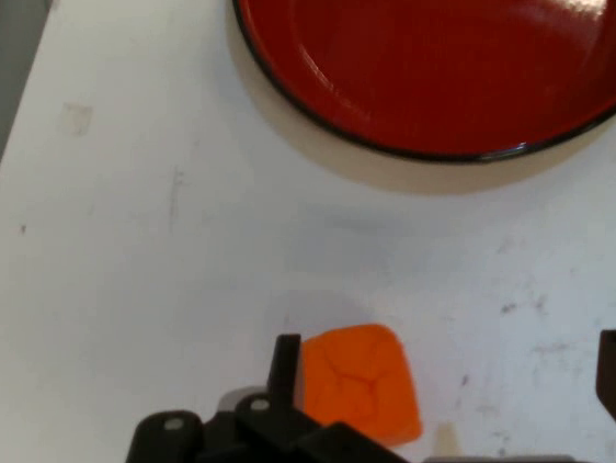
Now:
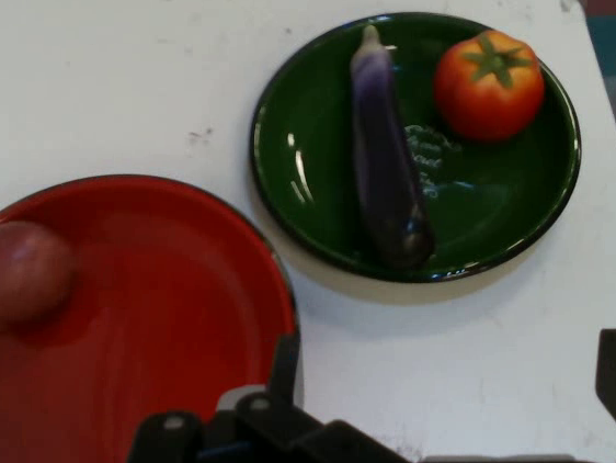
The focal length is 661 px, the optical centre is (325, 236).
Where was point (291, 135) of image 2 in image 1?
out of view
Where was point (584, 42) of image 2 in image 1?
out of view
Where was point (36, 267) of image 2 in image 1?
out of view
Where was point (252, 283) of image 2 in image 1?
out of view
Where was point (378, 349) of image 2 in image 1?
out of view
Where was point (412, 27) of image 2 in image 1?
out of view
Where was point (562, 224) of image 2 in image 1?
out of view
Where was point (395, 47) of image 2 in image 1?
out of view
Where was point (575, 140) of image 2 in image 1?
out of view
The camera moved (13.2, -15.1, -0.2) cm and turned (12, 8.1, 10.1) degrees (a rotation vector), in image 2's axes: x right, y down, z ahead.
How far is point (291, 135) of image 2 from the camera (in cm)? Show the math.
Same point in image 1: out of view, so can't triangulate
Depth by eye ≈ 49.5 cm
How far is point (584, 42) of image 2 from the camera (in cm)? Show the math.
Same point in image 1: out of view, so can't triangulate
Depth by eye ≈ 53.3 cm
